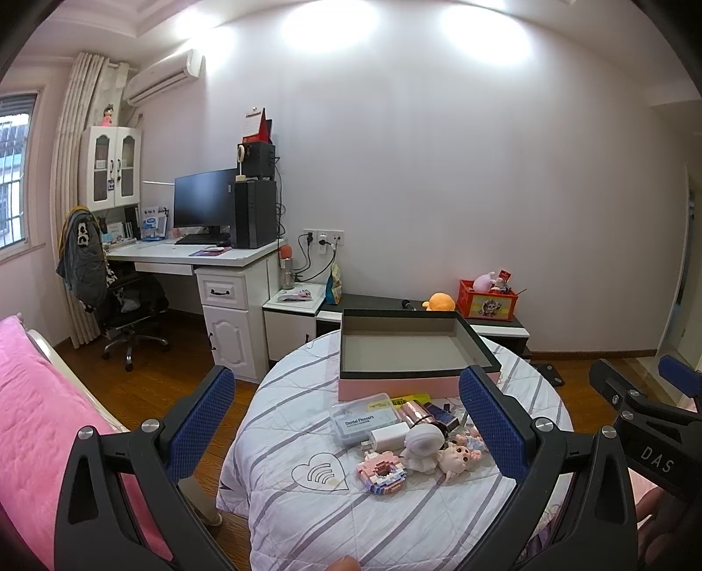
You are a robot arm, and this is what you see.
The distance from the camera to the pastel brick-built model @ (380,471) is 260 mm.
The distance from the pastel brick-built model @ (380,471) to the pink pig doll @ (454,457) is 90 mm.
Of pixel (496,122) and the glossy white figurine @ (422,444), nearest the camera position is the glossy white figurine @ (422,444).
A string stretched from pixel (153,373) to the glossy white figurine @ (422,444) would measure 1735 mm.
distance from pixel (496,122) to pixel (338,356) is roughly 1628 mm
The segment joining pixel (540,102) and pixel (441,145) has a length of 867 mm.
